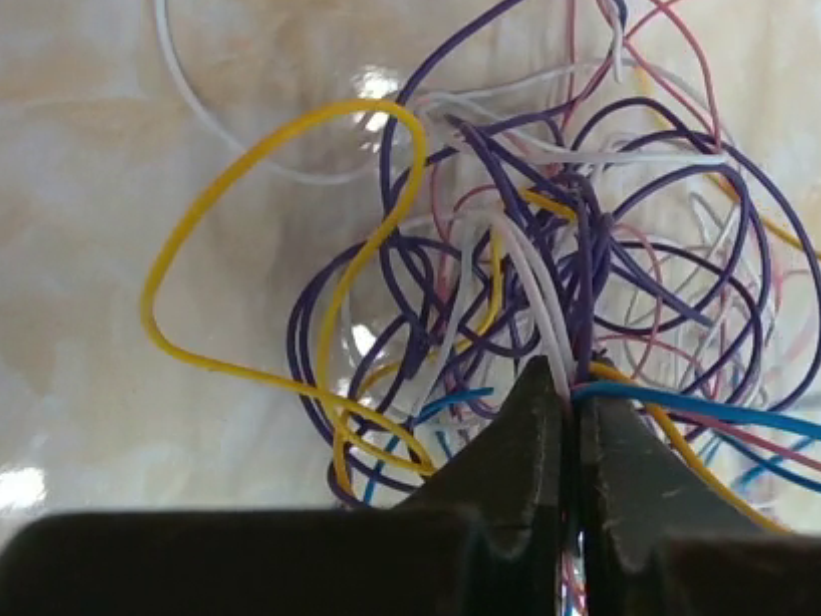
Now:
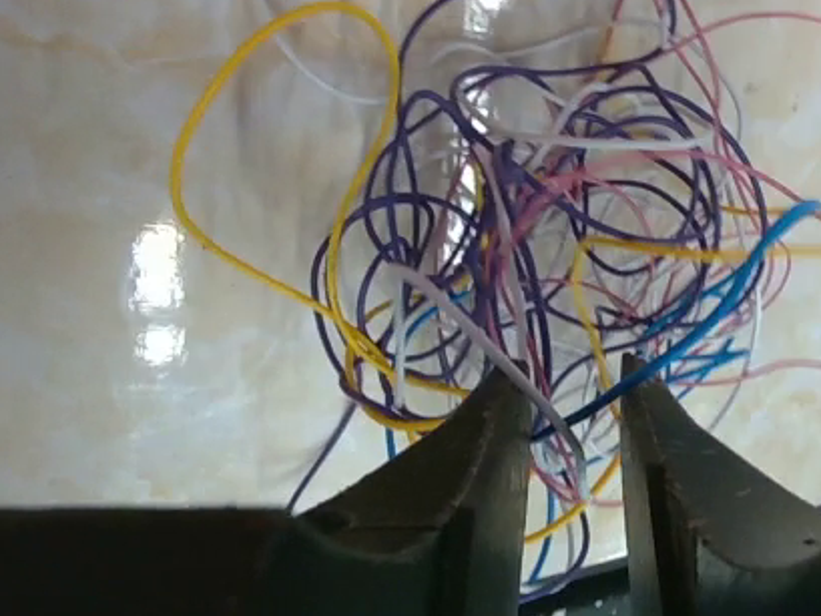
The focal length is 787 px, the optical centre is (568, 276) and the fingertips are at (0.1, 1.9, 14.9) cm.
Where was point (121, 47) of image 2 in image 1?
out of view
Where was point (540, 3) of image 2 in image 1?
[503, 40]
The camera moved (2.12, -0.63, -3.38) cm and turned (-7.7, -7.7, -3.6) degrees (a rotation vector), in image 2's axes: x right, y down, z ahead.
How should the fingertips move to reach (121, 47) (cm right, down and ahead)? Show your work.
In image 1: out of view, so can't triangulate
Estimated depth ≈ 17.6 cm
Right of the camera = (x − centre x) × depth ÷ focal length = (121 − 568) × 17.6 ÷ 787 = -10.0 cm
Down from the camera = (y − centre y) × depth ÷ focal length = (47 − 276) × 17.6 ÷ 787 = -5.1 cm
From the fingertips = (right, down, depth) − fingertips = (-10.0, -5.1, 17.6) − (0.1, 1.9, 14.9) = (-10.1, -7.0, 2.7) cm
Between the fingers? no
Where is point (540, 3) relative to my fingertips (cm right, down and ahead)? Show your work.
In image 1: (503, 40)
Lens distortion: small
Without the rotation = (503, 40) rotated by (7.7, 7.7, 3.6) degrees = (628, -81)
Shift in x = 628 − 540 = 88 px
Pixels from centre = 628 − 568 = 60 px
Depth = (focal length × move right − pixels from centre × move ahead) ÷ shift = (787 × 2.12 − 60 × (-3.38)) ÷ 88 = (1668.44 − (-202.8)) ÷ 88 = 1871.24 ÷ 88 = 21.3 cm
Right of the camera = (x − centre x) × depth ÷ focal length = (540 − 568) × 21.3 ÷ 787 = -0.8 cm
Down from the camera = (y − centre y) × depth ÷ focal length = (3 − 276) × 21.3 ÷ 787 = -7.4 cm
From the fingertips = (right, down, depth) − fingertips = (-0.8, -7.4, 21.3) − (0.1, 1.9, 14.9) = (-0.9, -9.3, 6.4) cm
Between the fingers? no
